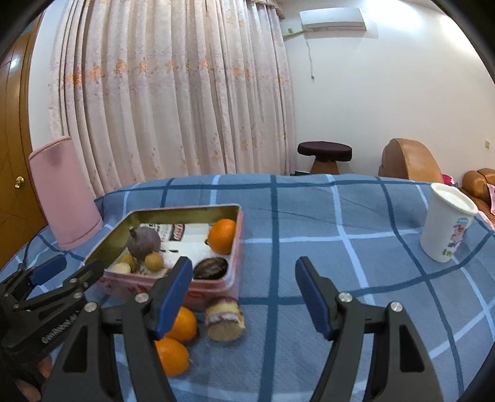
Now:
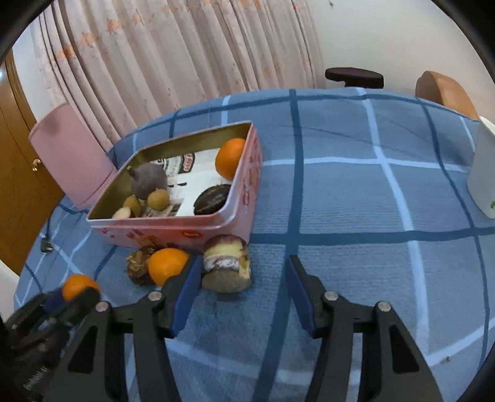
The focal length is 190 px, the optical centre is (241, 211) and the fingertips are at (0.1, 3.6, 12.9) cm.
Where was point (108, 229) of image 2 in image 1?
[107, 280]
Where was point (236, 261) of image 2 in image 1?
[235, 315]
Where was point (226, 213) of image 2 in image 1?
[227, 280]
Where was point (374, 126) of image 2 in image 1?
[338, 209]
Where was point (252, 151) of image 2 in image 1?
[240, 231]
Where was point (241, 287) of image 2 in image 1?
[236, 336]
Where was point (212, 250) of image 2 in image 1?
[215, 307]
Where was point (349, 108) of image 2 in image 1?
[319, 194]
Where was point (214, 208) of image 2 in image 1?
[213, 276]
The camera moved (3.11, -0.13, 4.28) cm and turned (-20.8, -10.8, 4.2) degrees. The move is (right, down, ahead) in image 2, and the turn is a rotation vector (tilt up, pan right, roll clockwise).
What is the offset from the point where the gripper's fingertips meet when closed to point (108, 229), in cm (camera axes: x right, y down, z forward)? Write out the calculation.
Same point in image 1: (107, 280)
Lens distortion: significant, but it mostly cancels in the depth
Without the rotation = (107, 280) rotated by (20.8, 10.8, -4.2) degrees = (163, 212)
Shift in x = 163 - 108 = 55 px
Pixels from centre = 163 - 241 = -78 px
Depth = (focal length · move right - pixels from centre · move ahead) / shift = (190 · 3.11 - (-78) · 4.28) / 55 = (590.9 - (-333.84)) / 55 = 924.74 / 55 = 16.8 cm
Right of the camera ≈ -14.4 cm
Down from the camera ≈ 2.0 cm
From the fingertips = (right, down, depth) - fingertips = (-14.4, 2.0, 16.8) - (0.1, 3.6, 12.9) = (-14.5, -1.6, 3.9) cm
Would closing now pinch that exact spot? no
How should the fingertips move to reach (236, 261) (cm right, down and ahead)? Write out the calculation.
Same point in image 1: (235, 315)
Lens distortion: significant, but it mostly cancels in the depth
Without the rotation = (235, 315) rotated by (20.8, 10.8, -4.2) degrees = (275, 237)
Shift in x = 275 - 236 = 39 px
Pixels from centre = 275 - 241 = 34 px
Depth = (focal length · move right - pixels from centre · move ahead) / shift = (190 · 3.11 - 34 · 4.28) / 39 = (590.9 - 145.52) / 39 = 445.38 / 39 = 11.4 cm
Right of the camera = (x - centre x) · depth / focal length = (236 - 241) · 11.4 / 190 = -0.3 cm
Down from the camera = (y - centre y) · depth / focal length = (261 - 211) · 11.4 / 190 = 3.0 cm
From the fingertips = (right, down, depth) - fingertips = (-0.3, 3.0, 11.4) - (0.1, 3.6, 12.9) = (-0.4, -0.6, -1.5) cm
Would closing now pinch that exact spot? yes
